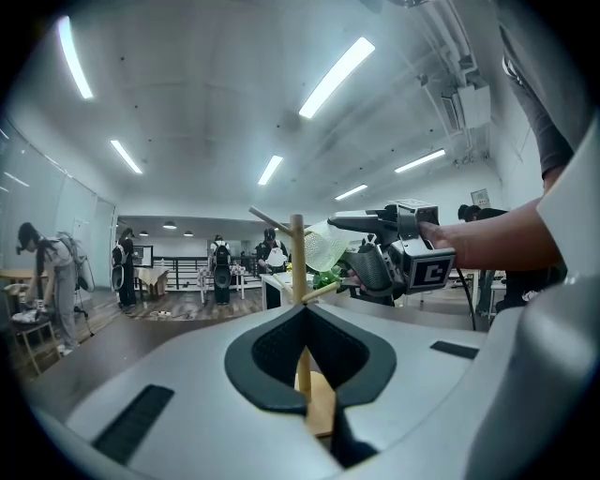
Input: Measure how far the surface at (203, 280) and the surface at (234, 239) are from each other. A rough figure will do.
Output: 8ft
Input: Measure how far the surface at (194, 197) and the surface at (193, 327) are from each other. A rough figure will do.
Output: 14ft
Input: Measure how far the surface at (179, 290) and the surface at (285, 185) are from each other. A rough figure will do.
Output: 15ft
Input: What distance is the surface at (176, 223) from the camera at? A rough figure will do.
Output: 13ft
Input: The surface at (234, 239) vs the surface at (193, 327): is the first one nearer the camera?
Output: no
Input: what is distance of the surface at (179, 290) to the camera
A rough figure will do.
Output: 10ft
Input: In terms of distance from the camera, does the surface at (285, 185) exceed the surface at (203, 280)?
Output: yes
